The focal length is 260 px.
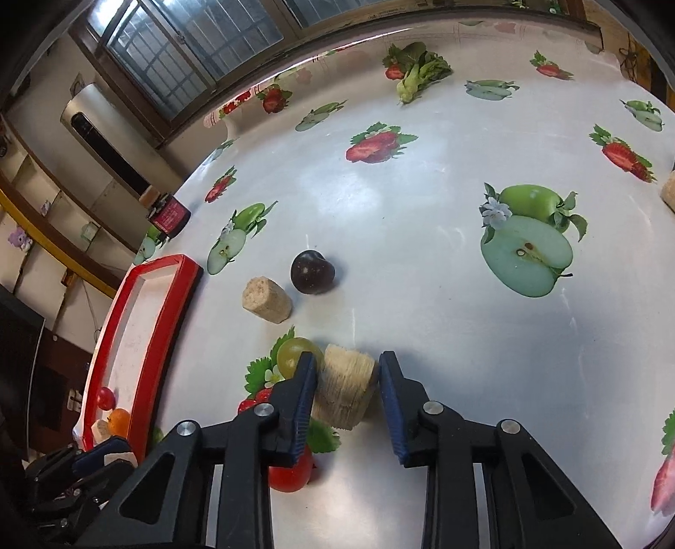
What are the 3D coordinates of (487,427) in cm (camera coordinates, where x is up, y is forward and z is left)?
(-5.0, 6.6, -4.9)

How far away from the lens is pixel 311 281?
160mm

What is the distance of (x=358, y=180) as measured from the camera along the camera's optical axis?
224 mm

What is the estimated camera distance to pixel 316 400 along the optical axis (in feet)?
0.356

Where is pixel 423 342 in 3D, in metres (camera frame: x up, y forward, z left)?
(-0.035, 0.127, -0.044)

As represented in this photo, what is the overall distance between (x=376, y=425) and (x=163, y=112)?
2.369 metres

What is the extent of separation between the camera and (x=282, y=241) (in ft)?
0.726

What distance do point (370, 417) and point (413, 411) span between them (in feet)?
0.159

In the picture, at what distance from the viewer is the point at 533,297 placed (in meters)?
0.110

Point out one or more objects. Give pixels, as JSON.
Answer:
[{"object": "grape", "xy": [292, 357]}]

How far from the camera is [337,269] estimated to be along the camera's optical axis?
0.177m

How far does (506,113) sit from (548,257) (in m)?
0.189

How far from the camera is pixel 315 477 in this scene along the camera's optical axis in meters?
0.109

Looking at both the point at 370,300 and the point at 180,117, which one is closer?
the point at 370,300

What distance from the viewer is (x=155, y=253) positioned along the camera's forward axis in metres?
0.382

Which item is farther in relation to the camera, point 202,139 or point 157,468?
point 202,139

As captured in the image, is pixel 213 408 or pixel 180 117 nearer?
pixel 213 408

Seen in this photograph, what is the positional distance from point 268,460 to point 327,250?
149 millimetres
